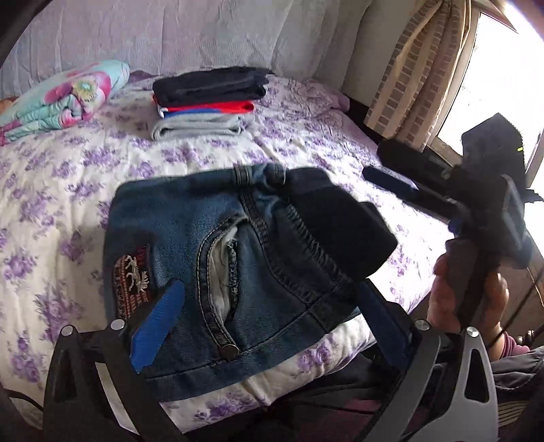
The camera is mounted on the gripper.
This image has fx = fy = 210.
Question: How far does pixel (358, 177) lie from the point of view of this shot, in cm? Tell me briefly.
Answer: From where the picture was taken, pixel (358, 177) is about 48.8 centimeters away.

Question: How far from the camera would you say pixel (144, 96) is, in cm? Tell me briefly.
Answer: From where the picture was taken, pixel (144, 96) is about 50.3 centimeters away.

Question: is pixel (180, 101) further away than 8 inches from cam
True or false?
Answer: true

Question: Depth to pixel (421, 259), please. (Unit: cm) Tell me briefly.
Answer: Pixel (421, 259) lies at roughly 32.1 centimeters from the camera.

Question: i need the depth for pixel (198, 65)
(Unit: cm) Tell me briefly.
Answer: Pixel (198, 65) is at a depth of 61.3 centimeters.

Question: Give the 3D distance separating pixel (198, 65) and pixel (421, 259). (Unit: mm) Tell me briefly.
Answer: The estimated distance from pixel (421, 259) to pixel (198, 65) is 943 millimeters.

